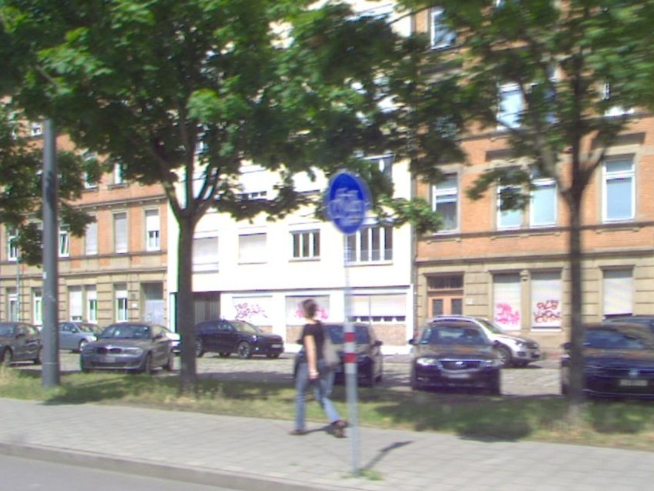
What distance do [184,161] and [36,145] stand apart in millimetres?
6095

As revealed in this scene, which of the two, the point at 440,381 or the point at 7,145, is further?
the point at 7,145

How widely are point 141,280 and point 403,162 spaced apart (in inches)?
1198

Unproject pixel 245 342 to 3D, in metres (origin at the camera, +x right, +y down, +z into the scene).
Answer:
(-3.14, 3.64, 29.66)

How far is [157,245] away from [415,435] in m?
31.4

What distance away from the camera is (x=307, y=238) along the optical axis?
117 ft

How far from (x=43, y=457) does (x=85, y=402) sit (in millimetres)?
4076

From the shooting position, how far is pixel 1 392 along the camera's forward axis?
15606mm

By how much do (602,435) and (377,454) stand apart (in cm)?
282

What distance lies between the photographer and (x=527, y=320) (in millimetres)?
27115

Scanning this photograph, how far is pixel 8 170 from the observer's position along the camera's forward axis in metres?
18.7

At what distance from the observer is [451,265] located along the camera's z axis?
29.0 m

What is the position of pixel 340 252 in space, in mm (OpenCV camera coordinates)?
(624, 339, 32203)

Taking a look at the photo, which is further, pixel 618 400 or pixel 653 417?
pixel 618 400

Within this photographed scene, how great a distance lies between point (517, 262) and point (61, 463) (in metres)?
21.1

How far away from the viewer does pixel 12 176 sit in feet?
61.2

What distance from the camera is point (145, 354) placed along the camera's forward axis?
20.3 m

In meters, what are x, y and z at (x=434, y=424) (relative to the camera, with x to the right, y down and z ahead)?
(1.44, 2.28, 9.77)

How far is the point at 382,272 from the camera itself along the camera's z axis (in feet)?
101

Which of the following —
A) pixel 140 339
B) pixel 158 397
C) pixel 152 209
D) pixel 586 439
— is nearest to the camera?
pixel 586 439

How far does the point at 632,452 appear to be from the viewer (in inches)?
311

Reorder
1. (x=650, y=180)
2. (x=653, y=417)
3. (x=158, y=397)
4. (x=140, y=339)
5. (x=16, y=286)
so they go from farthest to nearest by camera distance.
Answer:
(x=16, y=286) → (x=650, y=180) → (x=140, y=339) → (x=158, y=397) → (x=653, y=417)

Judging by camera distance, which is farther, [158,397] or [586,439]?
[158,397]
